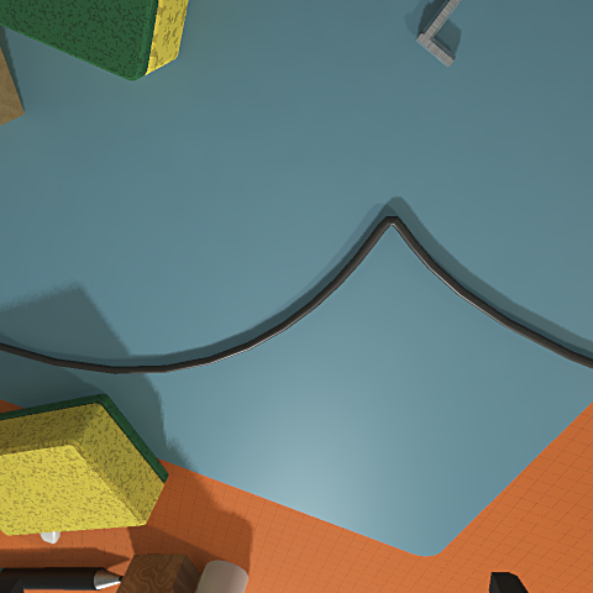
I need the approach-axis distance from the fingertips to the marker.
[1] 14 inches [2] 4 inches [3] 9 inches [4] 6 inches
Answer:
3
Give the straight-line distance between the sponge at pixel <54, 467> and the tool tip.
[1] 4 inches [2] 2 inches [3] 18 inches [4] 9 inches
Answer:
4
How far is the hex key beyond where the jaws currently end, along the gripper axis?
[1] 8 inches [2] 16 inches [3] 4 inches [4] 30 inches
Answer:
3
